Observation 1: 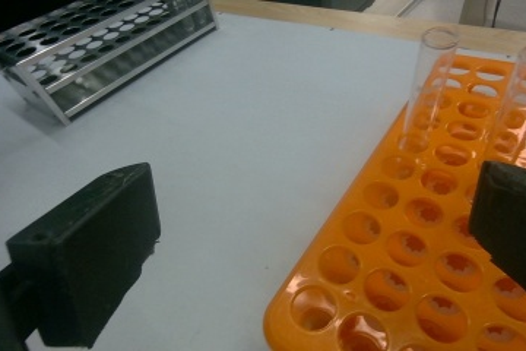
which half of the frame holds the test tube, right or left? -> Right.
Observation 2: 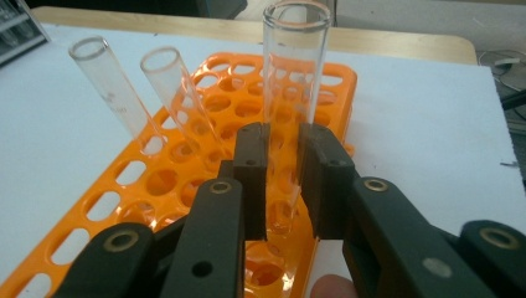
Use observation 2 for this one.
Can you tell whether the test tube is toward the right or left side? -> Left.
